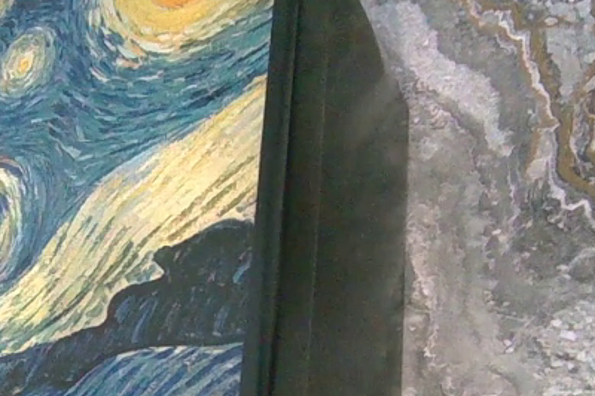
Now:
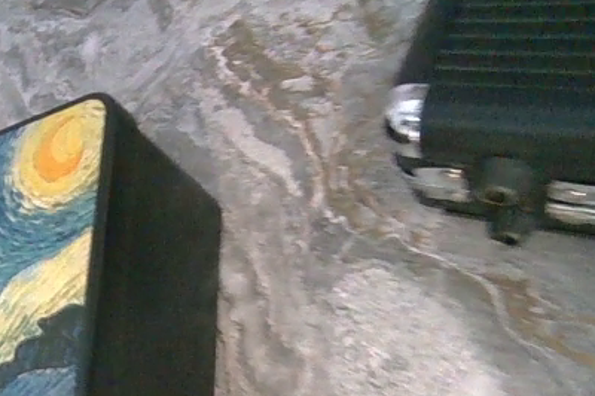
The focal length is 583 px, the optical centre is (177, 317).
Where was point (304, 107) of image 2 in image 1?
[536, 8]
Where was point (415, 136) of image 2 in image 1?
out of view
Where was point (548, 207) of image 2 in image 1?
out of view
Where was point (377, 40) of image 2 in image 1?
out of view
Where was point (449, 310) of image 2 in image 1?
out of view
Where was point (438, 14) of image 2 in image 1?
out of view
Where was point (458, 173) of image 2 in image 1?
out of view
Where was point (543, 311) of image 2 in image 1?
out of view
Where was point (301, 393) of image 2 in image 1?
out of view
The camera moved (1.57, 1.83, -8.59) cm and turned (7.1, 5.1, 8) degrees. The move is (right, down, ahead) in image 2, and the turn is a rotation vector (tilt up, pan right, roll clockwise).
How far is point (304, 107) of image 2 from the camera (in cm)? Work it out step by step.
Same point in image 1: (536, 8)
Lens distortion: small
Without the rotation = (536, 8) rotated by (-7.1, -5.1, -8) degrees = (414, 68)
Shift in x = 414 - 304 = 110 px
Pixels from centre = 414 - 177 = 237 px
Depth = (focal length × move right - pixels from centre × move ahead) / shift = (583 × 1.57 - 237 × (-8.59)) / 110 = (915.31 - (-2035.83)) / 110 = 2951.14 / 110 = 26.8 cm
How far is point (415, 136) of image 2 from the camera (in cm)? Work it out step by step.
Same point in image 1: out of view, so can't triangulate
Depth by eye ≈ 16.7 cm
